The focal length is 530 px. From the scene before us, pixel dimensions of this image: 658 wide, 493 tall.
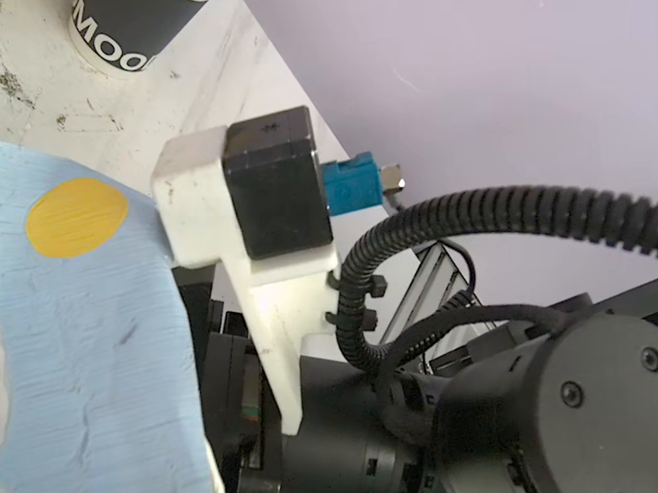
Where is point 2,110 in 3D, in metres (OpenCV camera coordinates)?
(-0.209, -0.080, 0.335)

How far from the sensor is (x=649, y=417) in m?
0.145

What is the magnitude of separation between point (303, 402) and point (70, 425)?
0.267 feet

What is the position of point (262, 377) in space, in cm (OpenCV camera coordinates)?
(-2.5, 4.5, 18.8)

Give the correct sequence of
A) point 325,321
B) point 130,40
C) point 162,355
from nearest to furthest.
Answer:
1. point 162,355
2. point 325,321
3. point 130,40

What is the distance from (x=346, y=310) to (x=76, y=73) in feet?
1.087

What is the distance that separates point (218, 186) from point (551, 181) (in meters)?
0.600

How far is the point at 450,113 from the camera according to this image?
674 mm

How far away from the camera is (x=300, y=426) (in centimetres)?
18.7

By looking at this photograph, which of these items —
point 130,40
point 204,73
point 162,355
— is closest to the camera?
point 162,355

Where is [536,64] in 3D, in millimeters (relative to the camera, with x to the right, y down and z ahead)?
(220, -180, 624)

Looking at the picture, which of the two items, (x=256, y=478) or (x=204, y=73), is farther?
(x=204, y=73)

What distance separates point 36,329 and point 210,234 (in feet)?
0.188

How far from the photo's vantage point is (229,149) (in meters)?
0.142

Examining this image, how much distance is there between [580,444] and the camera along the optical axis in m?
0.137

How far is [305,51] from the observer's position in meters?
0.707

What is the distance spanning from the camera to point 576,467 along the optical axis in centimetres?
13.4

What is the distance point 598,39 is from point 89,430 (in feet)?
2.030

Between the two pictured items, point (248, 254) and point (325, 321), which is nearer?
point (248, 254)

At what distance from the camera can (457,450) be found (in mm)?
168

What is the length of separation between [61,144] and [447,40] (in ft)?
1.482

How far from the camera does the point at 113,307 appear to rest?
0.149 metres
